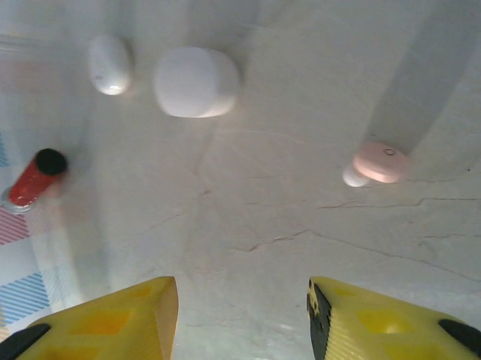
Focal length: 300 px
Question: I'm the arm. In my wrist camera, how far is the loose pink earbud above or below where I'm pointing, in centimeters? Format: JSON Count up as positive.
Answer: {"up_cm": 2.4}

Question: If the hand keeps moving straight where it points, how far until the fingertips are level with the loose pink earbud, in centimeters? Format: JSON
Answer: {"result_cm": 4.8}

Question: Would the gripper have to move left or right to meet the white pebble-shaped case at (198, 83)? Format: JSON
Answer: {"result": "left"}

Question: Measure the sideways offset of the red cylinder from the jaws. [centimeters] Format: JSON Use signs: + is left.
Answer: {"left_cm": 28.2}

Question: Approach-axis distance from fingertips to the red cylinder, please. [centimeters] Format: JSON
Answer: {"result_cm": 29.2}

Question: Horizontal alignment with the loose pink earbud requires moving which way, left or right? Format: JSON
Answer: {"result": "right"}

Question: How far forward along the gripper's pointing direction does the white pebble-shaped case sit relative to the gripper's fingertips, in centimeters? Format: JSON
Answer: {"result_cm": 10.7}

